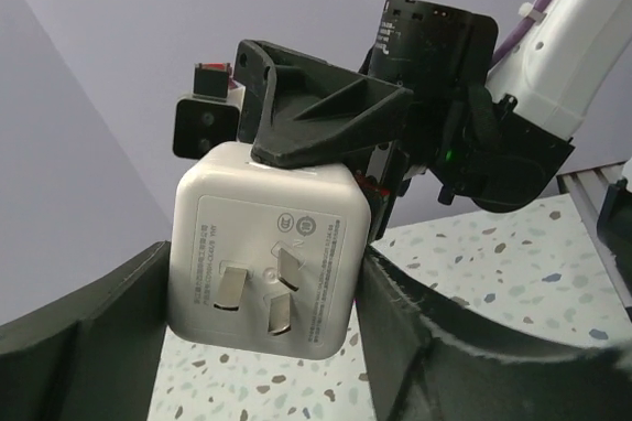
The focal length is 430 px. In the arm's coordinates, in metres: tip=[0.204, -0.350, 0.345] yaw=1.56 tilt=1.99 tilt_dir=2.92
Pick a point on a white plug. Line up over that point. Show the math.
White plug: at (269, 240)
Spot straight below the gripper: below the image
Error right in the image ≈ 0.009 m
Error up in the image ≈ -0.021 m (measured in the arm's xy plane; from this camera angle, the point appears above the landing spot)
Image right, in the arm's axes = (cos(yaw), sin(yaw)) = (cos(1.56), sin(1.56)) = (0.011, 1.000)
Image up, in the arm's axes = (-sin(yaw), cos(yaw)) = (-1.000, 0.011)
Move = error right × image right + error up × image up = 0.009 × (0.011, 1.000) + (-0.021) × (-1.000, 0.011) = (0.021, 0.009) m
Target = tip + move = (0.204, -0.350) + (0.021, 0.009) = (0.225, -0.341) m
Distance to move = √(0.021² + 0.009²) = 0.023 m
Already lined up (within 0.02 m)? 0.023 ≥ 0.02, so no
